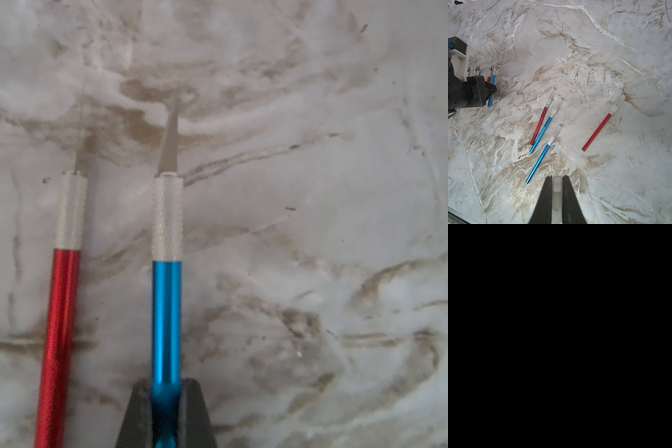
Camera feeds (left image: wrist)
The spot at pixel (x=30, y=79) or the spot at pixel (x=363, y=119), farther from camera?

spot at pixel (x=363, y=119)

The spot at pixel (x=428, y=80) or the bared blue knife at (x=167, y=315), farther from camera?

spot at pixel (x=428, y=80)

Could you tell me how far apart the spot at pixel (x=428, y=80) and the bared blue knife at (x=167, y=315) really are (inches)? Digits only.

4.1

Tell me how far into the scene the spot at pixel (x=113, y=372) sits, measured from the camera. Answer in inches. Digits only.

3.8

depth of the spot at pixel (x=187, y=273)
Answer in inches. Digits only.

4.0

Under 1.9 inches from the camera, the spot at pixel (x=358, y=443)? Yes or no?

no

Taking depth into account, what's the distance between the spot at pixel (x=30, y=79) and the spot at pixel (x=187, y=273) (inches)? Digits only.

2.9

